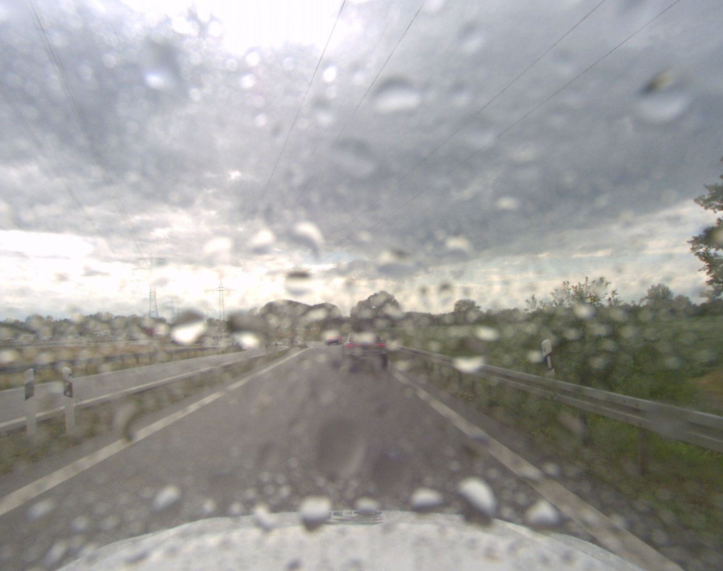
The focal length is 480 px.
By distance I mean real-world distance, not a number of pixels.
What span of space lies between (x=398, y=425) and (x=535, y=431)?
2029mm

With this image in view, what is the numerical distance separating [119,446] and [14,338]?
2590mm

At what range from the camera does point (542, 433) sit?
6.93 meters

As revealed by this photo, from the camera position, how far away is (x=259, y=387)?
13.0m

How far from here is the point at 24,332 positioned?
7071 millimetres

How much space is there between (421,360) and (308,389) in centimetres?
757

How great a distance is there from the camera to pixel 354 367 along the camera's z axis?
56.5ft

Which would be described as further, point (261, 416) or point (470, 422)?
point (261, 416)

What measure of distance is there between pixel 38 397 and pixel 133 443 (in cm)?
196

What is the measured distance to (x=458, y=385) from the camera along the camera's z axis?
13.3 meters

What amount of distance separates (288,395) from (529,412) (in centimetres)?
566

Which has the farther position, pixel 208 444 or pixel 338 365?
pixel 338 365

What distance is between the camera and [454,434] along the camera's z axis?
6.90 m

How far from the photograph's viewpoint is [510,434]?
7.03 m

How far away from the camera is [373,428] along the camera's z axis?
7.30m

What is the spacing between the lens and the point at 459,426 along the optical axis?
7499 millimetres

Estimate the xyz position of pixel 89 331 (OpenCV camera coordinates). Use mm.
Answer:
(-4373, 735, 7425)

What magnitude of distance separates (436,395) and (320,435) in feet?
16.3

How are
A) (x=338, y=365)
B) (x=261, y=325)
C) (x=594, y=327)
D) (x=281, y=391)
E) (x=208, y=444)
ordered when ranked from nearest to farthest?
(x=208, y=444), (x=281, y=391), (x=594, y=327), (x=338, y=365), (x=261, y=325)

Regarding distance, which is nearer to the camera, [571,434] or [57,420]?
[571,434]

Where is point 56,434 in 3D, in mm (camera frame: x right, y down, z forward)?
(-4739, 2282, 7037)

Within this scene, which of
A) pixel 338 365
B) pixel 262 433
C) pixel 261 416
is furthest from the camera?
pixel 338 365

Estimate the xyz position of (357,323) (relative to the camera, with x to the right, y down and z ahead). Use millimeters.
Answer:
(-217, 1378, 17339)
